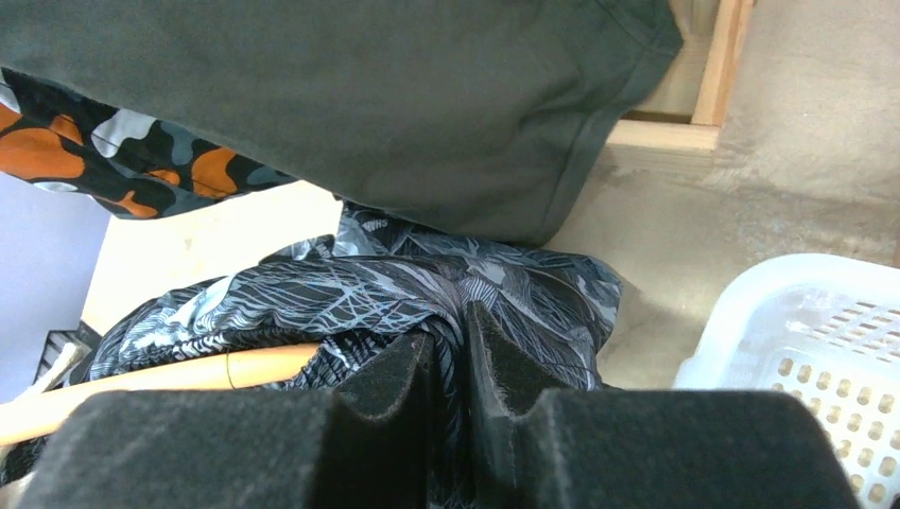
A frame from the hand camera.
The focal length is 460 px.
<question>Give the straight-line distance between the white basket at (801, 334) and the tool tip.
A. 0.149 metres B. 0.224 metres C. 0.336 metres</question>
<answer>B</answer>
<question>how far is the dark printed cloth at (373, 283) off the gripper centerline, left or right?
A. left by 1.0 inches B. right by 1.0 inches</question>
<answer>A</answer>
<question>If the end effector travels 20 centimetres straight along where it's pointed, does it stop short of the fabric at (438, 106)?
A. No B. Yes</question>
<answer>A</answer>
